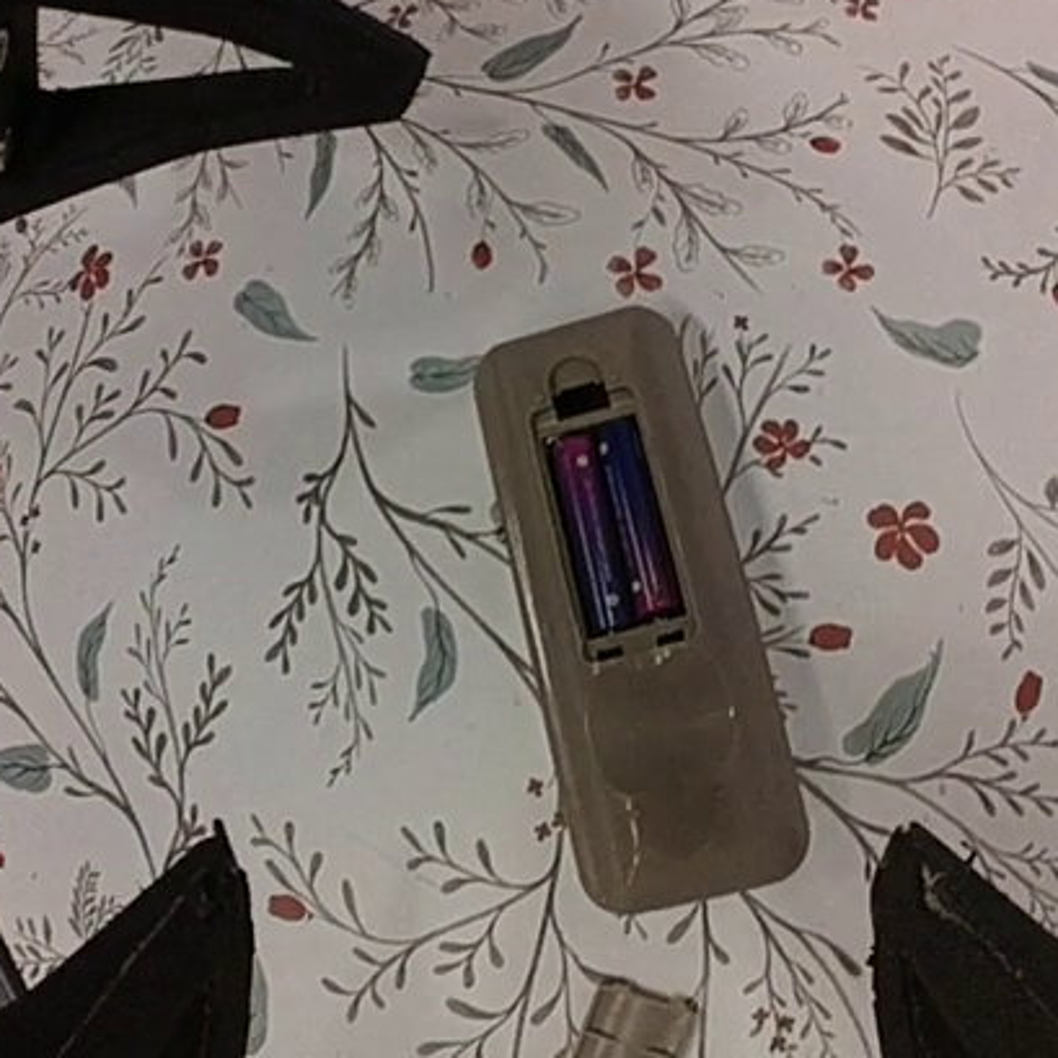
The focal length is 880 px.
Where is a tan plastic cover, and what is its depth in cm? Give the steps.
Location: (666, 733)
Opposite edges: (532, 637), (746, 585)
Size in the image = √((746 - 532)² + (637 - 585)²) = 220 px
Physical size ≈ 4.6 cm
Distance from the camera = focal length × physical size / size in the image = 880 × 4.6 / 220 = 18.4 cm
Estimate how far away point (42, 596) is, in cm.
23.1
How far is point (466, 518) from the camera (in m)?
0.213
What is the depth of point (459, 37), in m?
0.260
